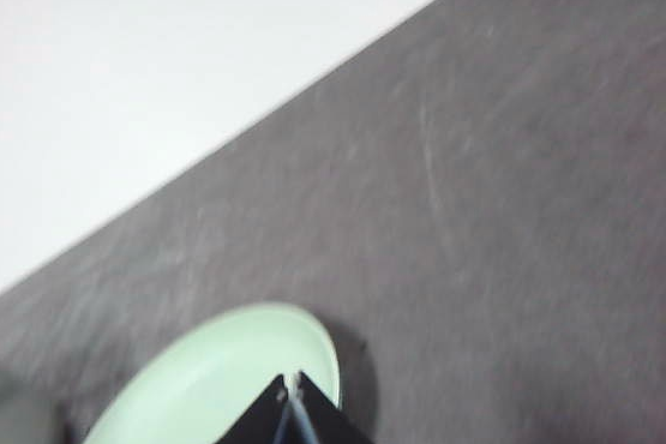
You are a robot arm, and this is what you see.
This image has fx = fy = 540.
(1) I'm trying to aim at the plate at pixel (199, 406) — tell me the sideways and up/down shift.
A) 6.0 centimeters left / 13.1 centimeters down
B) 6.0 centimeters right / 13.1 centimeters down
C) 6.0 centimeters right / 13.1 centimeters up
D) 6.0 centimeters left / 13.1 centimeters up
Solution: A)
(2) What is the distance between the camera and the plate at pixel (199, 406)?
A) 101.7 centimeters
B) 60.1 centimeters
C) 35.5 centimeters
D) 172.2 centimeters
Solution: C)
